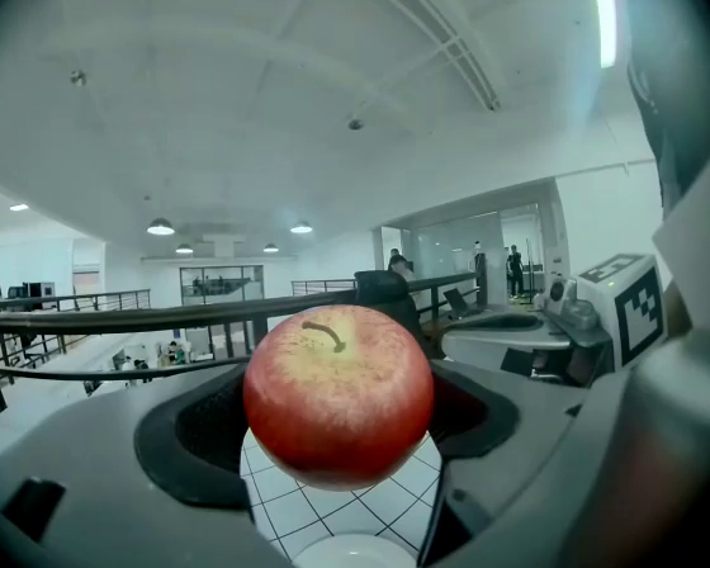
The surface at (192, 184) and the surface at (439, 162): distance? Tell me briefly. approx 498 centimetres
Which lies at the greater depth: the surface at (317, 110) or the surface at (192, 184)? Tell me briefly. Looks like the surface at (192, 184).
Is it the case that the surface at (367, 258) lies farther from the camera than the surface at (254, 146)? Yes
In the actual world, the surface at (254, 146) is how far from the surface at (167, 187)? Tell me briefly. Around 230 centimetres, point to point.
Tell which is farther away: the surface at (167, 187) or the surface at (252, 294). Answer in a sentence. The surface at (252, 294) is more distant.
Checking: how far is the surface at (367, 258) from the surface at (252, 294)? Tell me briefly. Looks like 379 centimetres.
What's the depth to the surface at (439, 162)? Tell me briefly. 277 centimetres.
